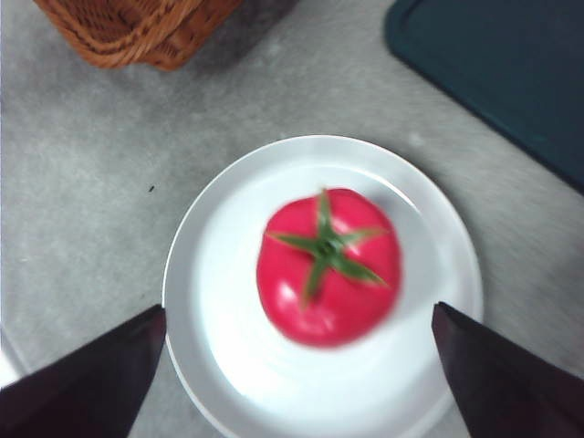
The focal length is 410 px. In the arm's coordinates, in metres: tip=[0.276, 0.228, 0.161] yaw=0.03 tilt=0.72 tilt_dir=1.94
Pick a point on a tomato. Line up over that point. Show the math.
Tomato: pixel (328, 266)
Where the gripper would land: (347, 328)
Offset right in the picture ≈ -0.005 m
Offset up in the picture ≈ 0.027 m
Picture right, in the arm's axes = (cos(yaw), sin(yaw)) = (cos(0.03), sin(0.03)) = (1.000, 0.030)
Picture up, in the arm's axes = (-sin(yaw), cos(yaw)) = (-0.030, 1.000)
Move = offset right * picture right + offset up * picture up = -0.005 * (1.000, 0.030) + 0.027 * (-0.030, 1.000) = (-0.006, 0.027) m
Goal = tip + move = (0.276, 0.228) + (-0.006, 0.027) = (0.270, 0.255) m
Distance to move = sqrt((-0.006)^2 + 0.027^2) = 0.028 m
Already lined up (within 0.02 m)? 0.028 >= 0.02, so no
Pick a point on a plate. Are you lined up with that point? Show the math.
Plate: pixel (220, 275)
Where the gripper would land: (347, 328)
Offset right in the picture ≈ -0.089 m
Offset up in the picture ≈ 0.035 m
Picture right, in the arm's axes = (cos(yaw), sin(yaw)) = (cos(0.03), sin(0.03)) = (1.000, 0.030)
Picture up, in the arm's axes = (-sin(yaw), cos(yaw)) = (-0.030, 1.000)
Move = offset right * picture right + offset up * picture up = -0.089 * (1.000, 0.030) + 0.035 * (-0.030, 1.000) = (-0.090, 0.032) m
Goal = tip + move = (0.276, 0.228) + (-0.090, 0.032) = (0.186, 0.260) m
Distance to move = sqrt((-0.090)^2 + 0.032^2) = 0.096 m
Lined up (within 0.02 m)? 0.096 >= 0.02, so no
